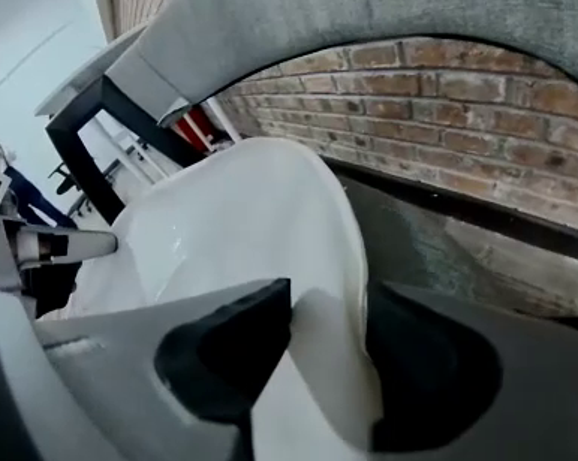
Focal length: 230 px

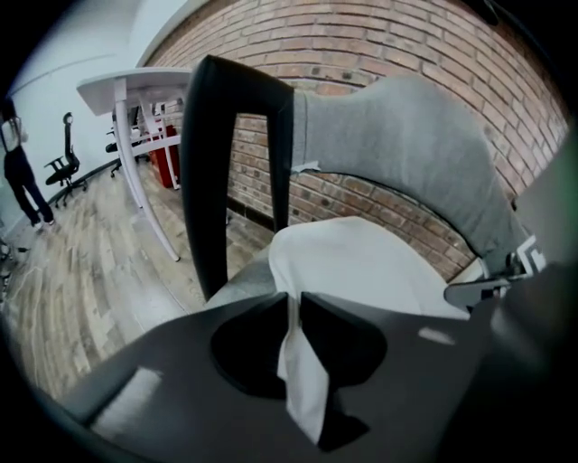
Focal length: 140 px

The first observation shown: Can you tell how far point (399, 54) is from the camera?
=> 10.7 inches
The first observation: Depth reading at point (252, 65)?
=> 8.8 inches
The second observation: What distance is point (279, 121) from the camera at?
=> 4.9 inches
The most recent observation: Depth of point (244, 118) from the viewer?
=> 20.3 inches
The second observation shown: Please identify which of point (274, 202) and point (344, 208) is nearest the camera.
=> point (274, 202)
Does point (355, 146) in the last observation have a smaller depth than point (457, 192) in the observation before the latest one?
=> yes
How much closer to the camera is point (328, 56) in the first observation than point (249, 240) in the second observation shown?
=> 15.3 inches
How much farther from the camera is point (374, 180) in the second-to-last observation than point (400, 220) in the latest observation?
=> 7.6 inches
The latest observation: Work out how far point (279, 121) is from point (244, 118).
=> 23.1 inches
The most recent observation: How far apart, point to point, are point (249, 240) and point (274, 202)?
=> 23.8 inches
